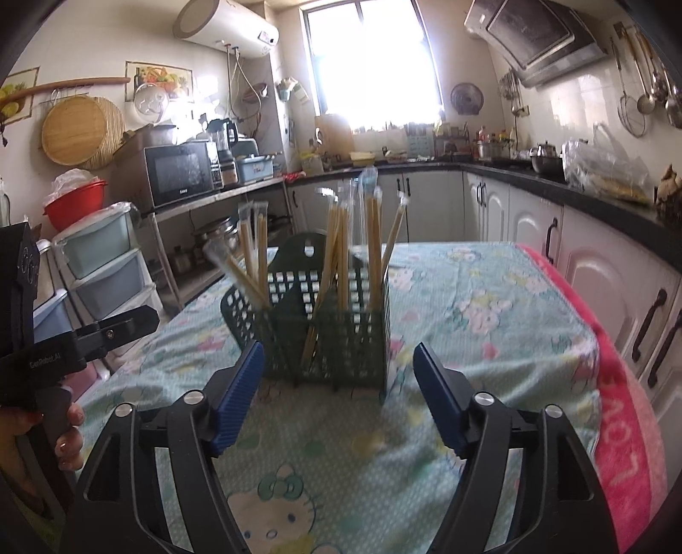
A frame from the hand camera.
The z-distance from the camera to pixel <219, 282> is 62.8cm.
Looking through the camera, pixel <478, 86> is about 152.3cm away.
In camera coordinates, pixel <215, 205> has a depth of 160.7cm.
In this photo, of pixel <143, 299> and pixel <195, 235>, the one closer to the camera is pixel <143, 299>.
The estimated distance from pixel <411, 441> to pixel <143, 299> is 99.4cm.
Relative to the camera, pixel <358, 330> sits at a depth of 23.9cm.
